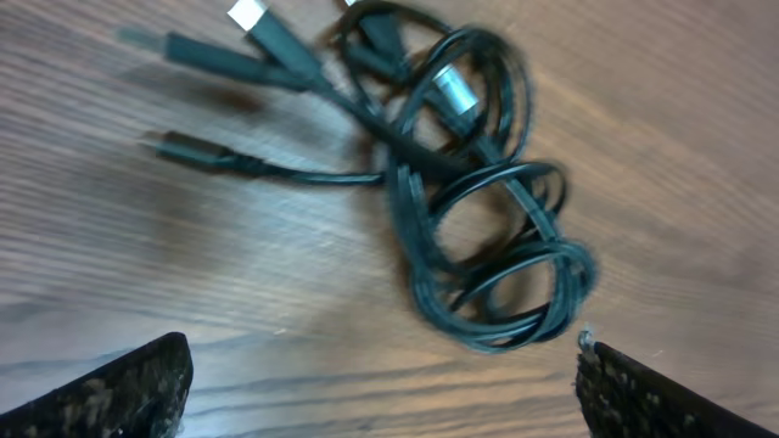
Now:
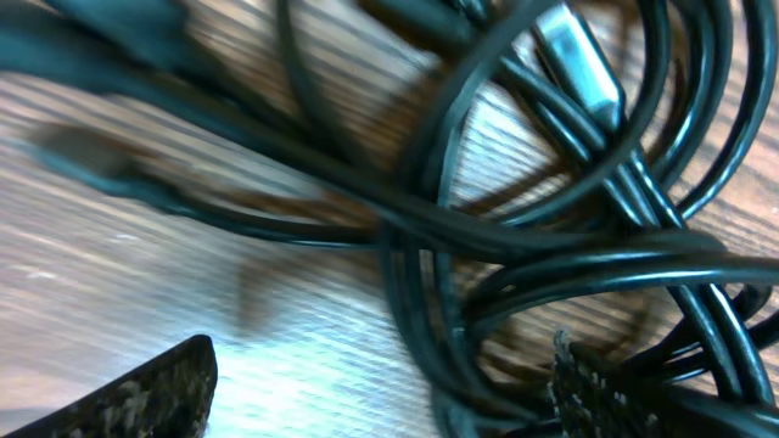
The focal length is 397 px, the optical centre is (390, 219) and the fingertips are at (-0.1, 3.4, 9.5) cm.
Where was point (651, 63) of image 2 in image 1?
[487, 90]
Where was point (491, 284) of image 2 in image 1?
[439, 194]
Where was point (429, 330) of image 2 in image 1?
[416, 218]
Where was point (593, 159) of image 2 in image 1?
[465, 139]
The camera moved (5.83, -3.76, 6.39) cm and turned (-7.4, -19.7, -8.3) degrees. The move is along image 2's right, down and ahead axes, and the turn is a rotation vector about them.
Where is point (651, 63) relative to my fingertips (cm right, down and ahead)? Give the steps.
In image 1: (487, 90)
Lens distortion: too large to triangulate
Estimated depth ~ 9.6 cm
Right of the camera = (x - centre x) * depth / focal length = (651 - 390) * 9.6 / 397 = 6.3 cm
Down from the camera = (y - centre y) * depth / focal length = (63 - 219) * 9.6 / 397 = -3.8 cm
From the fingertips = (right, down, depth) - fingertips = (6.3, -3.8, 9.6) - (-0.1, 3.4, 9.5) = (6.4, -7.2, 0.1) cm
Is that point where the fingertips would close? no
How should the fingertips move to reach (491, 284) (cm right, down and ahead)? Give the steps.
In image 1: (439, 194)
Lens distortion: small
With the camera's turn undone = (439, 194) rotated by (7.4, 19.7, 8.3) degrees = (600, 155)
Disparity in y = 155 - 284 = -129 px
Pixels from centre = 155 - 219 = -64 px
Depth = (focal length * move down - pixels from centre * move ahead) / disparity = (397 * (-3.76) - (-64) * 6.39) / (-129) = (-1492.72 - (-408.96)) / (-129) = -1083.76 / (-129) = 8.4 cm
Right of the camera = (x - centre x) * depth / focal length = (491 - 390) * 8.4 / 397 = 2.1 cm
Down from the camera = (y - centre y) * depth / focal length = (284 - 219) * 8.4 / 397 = 1.4 cm
From the fingertips = (right, down, depth) - fingertips = (2.1, 1.4, 8.4) - (-0.1, 3.4, 9.5) = (2.2, -2.0, -1.1) cm
Is that point where the fingertips would close? no
